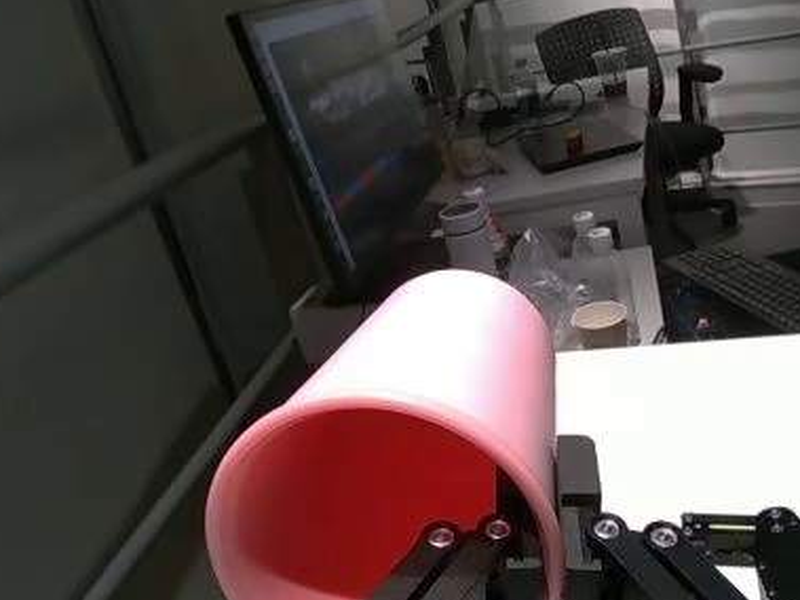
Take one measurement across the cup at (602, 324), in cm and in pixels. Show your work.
True size ≈ 7.3 cm
Edge pixels: (573, 324), (625, 324)
Size in the image = 625 − 573 = 52 px
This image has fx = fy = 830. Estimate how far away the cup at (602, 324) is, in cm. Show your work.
Depth = focal length × true size / size in the image = 830 × 7.3 / 52 = 116.5 cm
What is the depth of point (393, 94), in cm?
150.9
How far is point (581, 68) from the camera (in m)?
3.02
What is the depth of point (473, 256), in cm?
124.5
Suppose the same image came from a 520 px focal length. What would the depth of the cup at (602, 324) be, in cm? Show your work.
Depth = focal length × true size / size in the image = 520 × 7.3 / 52 = 73.0 cm
